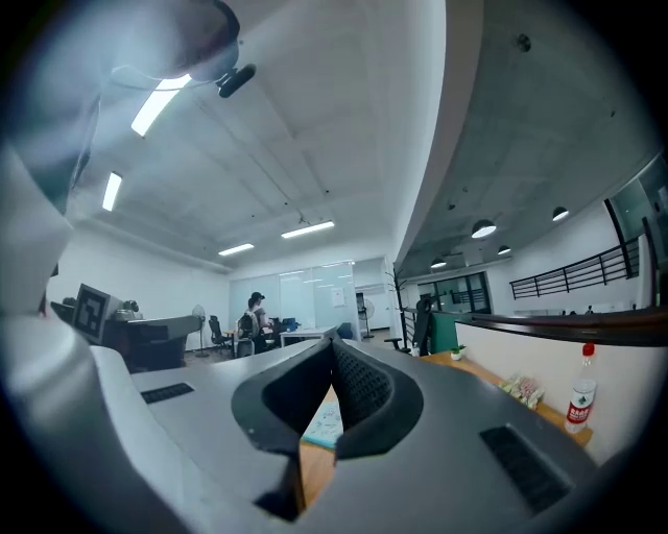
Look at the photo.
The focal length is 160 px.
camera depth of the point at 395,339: 197 cm
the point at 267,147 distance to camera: 228 cm
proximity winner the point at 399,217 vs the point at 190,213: the point at 399,217
